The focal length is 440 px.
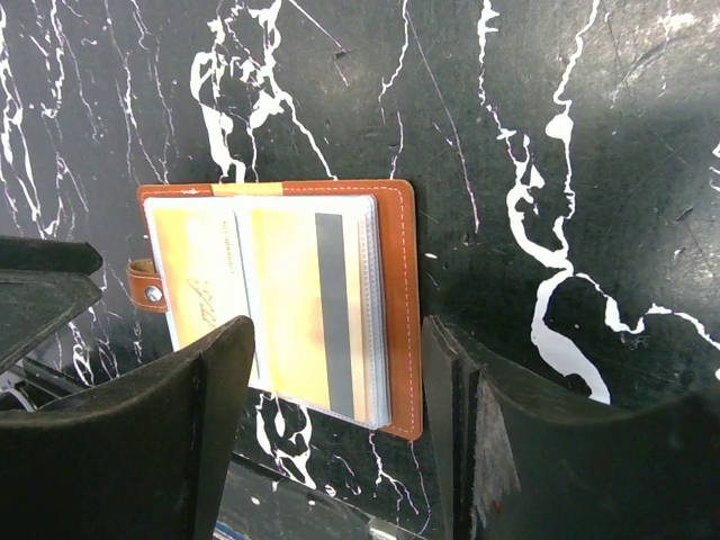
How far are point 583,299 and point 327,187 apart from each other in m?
0.096

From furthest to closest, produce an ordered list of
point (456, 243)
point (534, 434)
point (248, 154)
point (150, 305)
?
point (150, 305) → point (248, 154) → point (456, 243) → point (534, 434)

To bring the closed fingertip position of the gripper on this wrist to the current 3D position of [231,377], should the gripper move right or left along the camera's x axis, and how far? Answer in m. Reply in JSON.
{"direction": "left", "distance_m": 0.029}

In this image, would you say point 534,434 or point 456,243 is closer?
point 534,434

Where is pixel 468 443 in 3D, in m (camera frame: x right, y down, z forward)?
(0.025, 0.040, 0.103)

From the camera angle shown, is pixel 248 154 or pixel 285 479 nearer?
pixel 248 154

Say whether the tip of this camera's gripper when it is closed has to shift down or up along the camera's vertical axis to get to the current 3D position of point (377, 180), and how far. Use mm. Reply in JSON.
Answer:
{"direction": "up", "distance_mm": 50}

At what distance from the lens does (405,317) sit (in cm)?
16.5

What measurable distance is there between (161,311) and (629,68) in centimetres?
22.6

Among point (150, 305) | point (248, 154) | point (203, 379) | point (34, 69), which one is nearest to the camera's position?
point (203, 379)

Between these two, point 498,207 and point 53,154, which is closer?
point 498,207

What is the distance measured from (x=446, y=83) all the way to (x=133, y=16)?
0.159m

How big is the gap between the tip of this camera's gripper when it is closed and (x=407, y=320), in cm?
3.0

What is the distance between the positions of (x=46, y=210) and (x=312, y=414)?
24.0cm

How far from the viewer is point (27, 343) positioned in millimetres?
174

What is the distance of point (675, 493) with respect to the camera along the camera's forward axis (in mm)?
42

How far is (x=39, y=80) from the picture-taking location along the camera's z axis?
0.855ft

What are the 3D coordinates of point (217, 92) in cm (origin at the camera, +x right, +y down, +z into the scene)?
(-6.1, -7.8, 18.8)

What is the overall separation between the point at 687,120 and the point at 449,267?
0.077 metres

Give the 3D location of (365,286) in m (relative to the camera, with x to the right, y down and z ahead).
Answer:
(0.002, 0.004, 0.161)

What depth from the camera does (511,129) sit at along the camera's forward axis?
131 millimetres

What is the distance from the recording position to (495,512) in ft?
0.278

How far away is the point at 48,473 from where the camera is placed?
5.3cm

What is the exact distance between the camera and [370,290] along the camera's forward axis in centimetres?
16.2

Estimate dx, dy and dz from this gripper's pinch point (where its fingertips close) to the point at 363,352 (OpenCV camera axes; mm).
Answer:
(9, 13, 21)

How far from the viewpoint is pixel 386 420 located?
179mm

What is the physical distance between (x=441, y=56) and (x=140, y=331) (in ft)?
0.804
